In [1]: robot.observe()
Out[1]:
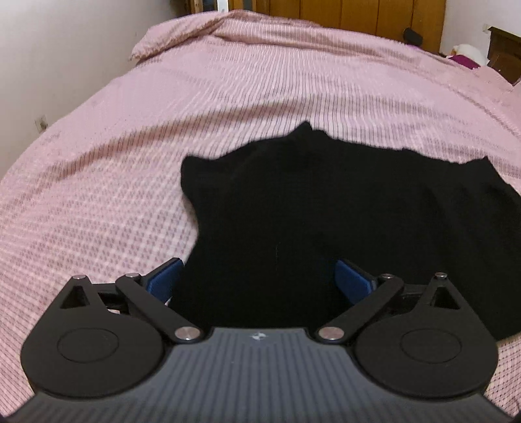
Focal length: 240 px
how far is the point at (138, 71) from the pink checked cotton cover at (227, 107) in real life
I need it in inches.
19.1
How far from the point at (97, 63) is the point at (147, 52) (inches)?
40.8
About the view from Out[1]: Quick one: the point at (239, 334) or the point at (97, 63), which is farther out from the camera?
point at (97, 63)
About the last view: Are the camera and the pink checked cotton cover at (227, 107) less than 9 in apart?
No
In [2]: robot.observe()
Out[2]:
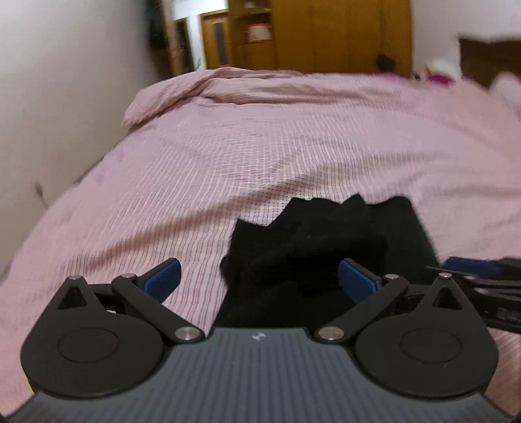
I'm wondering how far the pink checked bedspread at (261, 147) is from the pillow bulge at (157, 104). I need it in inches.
21.7
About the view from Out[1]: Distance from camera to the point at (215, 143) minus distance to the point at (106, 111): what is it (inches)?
-3.9
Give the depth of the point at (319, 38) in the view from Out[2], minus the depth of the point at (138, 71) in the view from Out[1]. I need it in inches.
61.2
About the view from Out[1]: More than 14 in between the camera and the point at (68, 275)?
No
